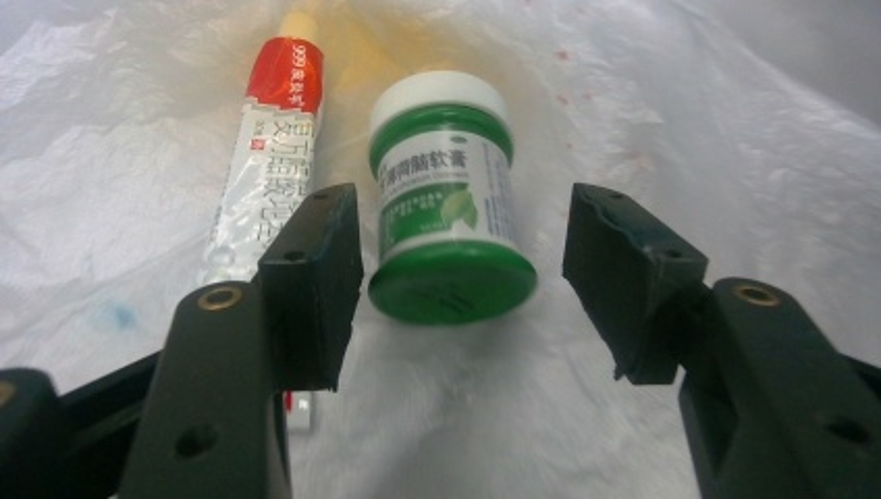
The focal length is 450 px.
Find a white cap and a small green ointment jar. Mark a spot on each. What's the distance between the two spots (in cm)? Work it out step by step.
White cap: pixel (435, 88), depth ≈ 11.4 cm
Small green ointment jar: pixel (454, 277), depth ≈ 9.8 cm
Offset in the image plane ≈ 4.7 cm
Depth offset = 11.4 - 9.8 = 1.6 cm
Straight-line distance = √(offset in the image plane² + depth offset²) = √(4.7² + 1.6²) = 5.0 cm
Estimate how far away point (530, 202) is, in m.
0.145
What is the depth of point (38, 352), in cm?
10.3
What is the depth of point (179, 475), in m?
0.044
